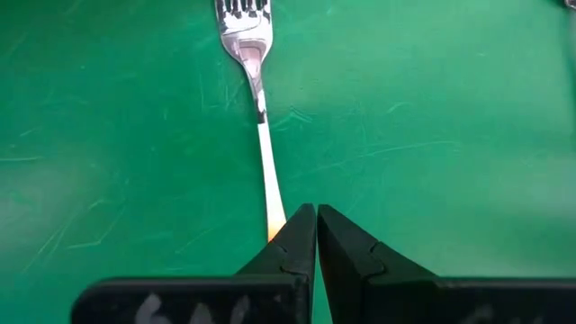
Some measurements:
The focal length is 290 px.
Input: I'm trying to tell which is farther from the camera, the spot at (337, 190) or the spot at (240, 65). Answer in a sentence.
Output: Between the spot at (240, 65) and the spot at (337, 190), the one that lies farther from the camera is the spot at (337, 190).
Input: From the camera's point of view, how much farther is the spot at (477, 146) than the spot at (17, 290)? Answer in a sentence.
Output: Along the optical axis, the spot at (477, 146) is offset behind the spot at (17, 290) by 0.080 metres.
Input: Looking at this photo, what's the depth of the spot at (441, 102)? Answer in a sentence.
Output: The spot at (441, 102) is at a depth of 0.208 metres.
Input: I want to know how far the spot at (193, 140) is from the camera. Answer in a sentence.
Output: Along the camera's viewing axis, the spot at (193, 140) is 0.160 metres out.
